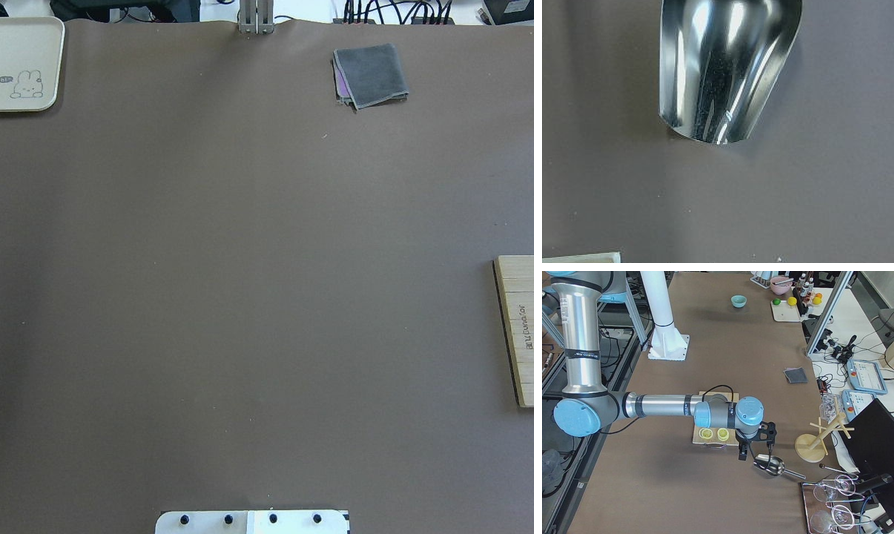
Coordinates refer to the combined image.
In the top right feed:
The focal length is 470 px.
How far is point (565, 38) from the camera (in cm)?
37.5
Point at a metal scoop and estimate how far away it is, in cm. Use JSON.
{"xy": [728, 43], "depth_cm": 33.6}
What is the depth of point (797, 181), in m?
0.353
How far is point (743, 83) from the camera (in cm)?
33.6
